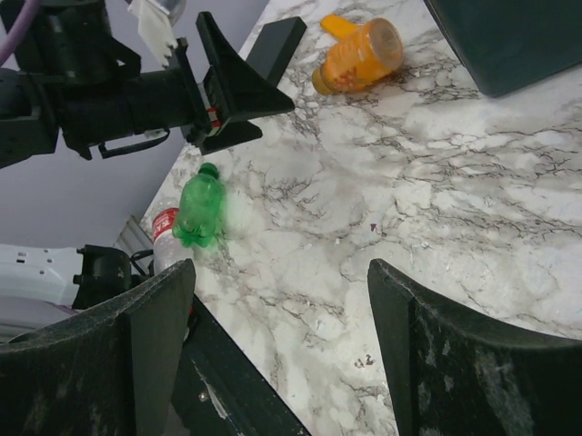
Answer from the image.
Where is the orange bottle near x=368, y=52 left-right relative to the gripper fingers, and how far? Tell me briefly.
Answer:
Just about 92 mm to the right.
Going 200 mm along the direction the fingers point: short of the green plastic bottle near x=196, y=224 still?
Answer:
yes
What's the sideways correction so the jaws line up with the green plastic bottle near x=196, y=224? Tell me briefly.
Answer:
133 mm to the left, more or less.
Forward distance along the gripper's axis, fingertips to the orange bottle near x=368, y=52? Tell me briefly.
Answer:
323 mm or so.
